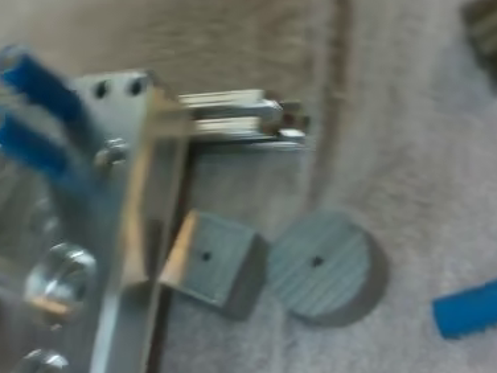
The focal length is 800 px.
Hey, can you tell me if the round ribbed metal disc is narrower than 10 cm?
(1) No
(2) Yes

2

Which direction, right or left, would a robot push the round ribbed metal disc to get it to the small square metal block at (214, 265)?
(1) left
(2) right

1

